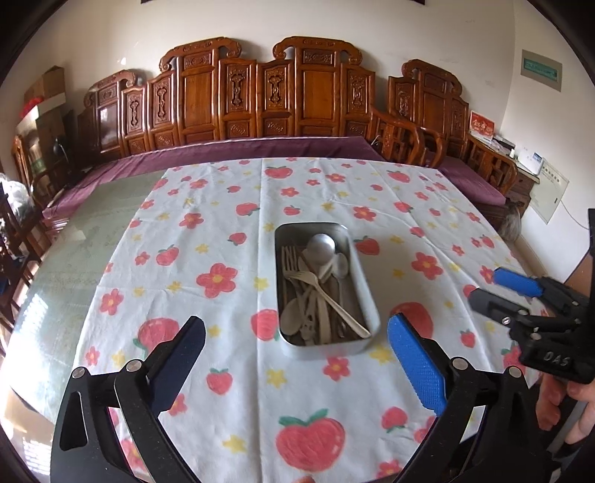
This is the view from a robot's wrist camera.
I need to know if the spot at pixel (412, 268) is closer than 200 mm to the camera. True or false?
false

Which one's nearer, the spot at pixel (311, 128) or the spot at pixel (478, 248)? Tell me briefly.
The closer one is the spot at pixel (478, 248).

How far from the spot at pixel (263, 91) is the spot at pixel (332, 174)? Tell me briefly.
Somewhere around 864 mm.

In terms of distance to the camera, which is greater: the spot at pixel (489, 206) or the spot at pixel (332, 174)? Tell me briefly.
The spot at pixel (489, 206), I'd say.

